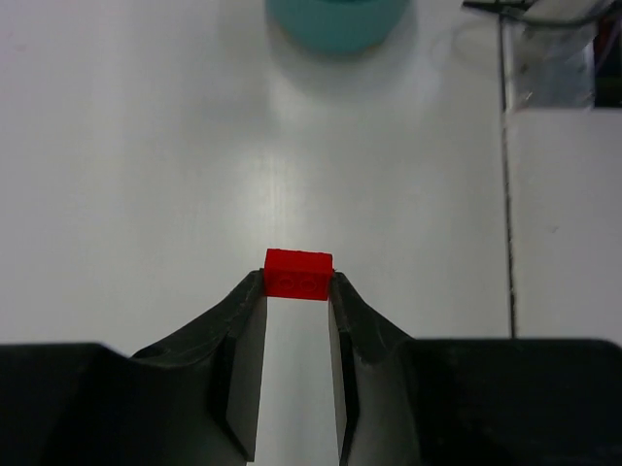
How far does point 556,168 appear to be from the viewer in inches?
14.90

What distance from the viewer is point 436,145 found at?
37.9 cm

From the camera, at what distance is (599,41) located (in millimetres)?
377

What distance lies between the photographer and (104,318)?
0.35 metres

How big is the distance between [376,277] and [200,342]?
0.30m

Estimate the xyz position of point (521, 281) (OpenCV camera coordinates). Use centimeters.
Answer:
(20.1, 4.6, 36.8)

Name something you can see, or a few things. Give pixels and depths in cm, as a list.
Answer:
- metal mounting plate (558, 58): 37.4 cm
- small red lego (299, 273): 13.2 cm

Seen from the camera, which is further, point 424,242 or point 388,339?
point 424,242

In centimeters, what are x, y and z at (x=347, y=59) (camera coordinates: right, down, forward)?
(3.3, -17.5, 38.2)

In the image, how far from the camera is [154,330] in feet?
1.16

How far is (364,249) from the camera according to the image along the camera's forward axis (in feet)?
1.21

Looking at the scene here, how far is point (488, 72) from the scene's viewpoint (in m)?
0.39

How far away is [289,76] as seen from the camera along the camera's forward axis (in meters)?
0.38

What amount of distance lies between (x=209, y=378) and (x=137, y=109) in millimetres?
372

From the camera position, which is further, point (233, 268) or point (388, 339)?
point (233, 268)

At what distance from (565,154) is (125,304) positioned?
454mm

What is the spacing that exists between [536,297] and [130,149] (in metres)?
0.42
